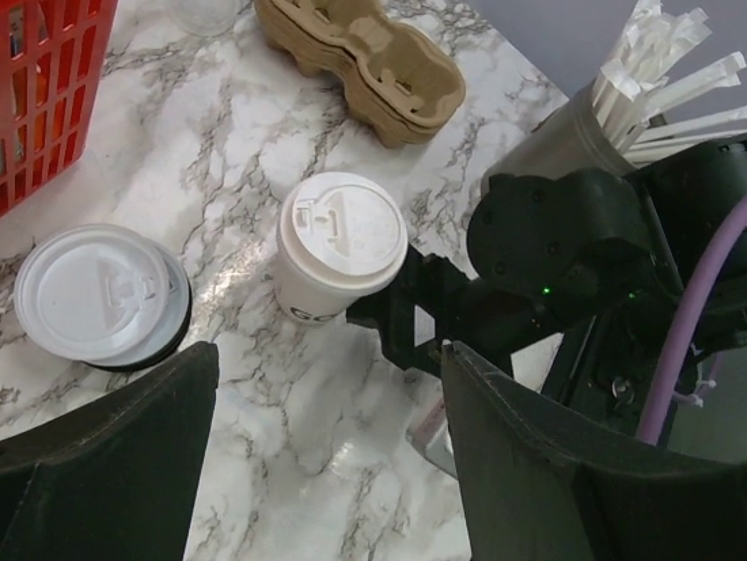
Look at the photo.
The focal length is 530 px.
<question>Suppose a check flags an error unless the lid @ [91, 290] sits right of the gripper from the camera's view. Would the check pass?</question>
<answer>No.</answer>
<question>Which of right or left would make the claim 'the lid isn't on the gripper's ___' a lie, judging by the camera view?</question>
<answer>Left.</answer>
